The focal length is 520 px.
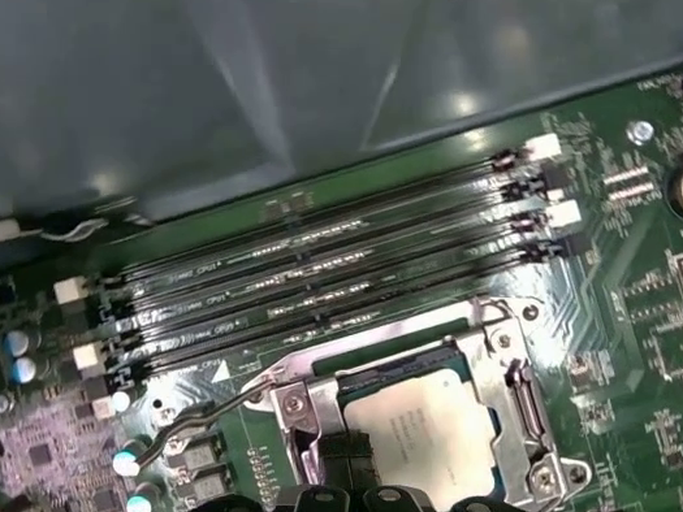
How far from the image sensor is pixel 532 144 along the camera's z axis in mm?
155

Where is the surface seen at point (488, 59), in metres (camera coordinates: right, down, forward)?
(0.030, -0.040, 0.105)

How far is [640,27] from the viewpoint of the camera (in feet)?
0.39

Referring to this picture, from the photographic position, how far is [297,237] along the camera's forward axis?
0.550 feet

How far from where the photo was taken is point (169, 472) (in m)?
0.17

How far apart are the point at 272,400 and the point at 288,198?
65mm

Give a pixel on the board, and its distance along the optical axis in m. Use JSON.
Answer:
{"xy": [669, 317], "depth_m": 0.175}

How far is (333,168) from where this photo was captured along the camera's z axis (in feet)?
0.55

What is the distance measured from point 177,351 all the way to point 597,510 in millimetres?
148

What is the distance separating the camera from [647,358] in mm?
174

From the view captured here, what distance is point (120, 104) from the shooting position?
0.250 feet

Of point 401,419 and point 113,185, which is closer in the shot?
point 113,185

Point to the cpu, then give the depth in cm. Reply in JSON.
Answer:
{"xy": [428, 428], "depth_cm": 16.3}

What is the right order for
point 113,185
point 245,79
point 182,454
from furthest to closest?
point 182,454 → point 113,185 → point 245,79

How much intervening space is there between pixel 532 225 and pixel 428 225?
0.03 metres

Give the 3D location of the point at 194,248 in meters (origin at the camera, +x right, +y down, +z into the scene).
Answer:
(-0.048, -0.002, 0.167)

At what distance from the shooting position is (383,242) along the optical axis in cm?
16.9

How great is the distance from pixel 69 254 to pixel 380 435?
0.12 meters

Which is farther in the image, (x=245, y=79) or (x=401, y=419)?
(x=401, y=419)
